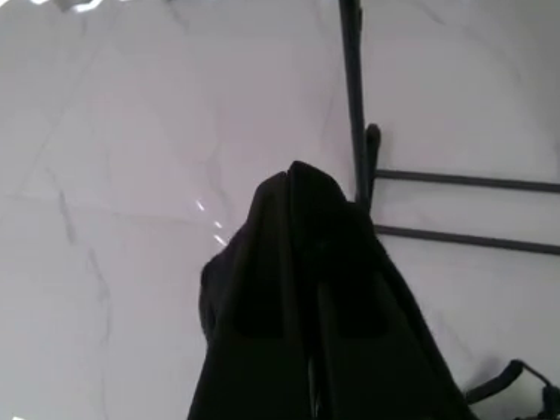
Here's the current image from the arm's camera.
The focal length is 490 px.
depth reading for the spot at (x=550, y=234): 99.9 cm
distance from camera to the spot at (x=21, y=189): 126.1 cm
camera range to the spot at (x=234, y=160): 120.6 cm
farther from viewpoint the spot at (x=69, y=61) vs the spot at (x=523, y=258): The spot at (x=69, y=61)
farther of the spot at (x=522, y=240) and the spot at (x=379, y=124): The spot at (x=379, y=124)
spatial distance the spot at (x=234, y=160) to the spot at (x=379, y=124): 36.4 cm
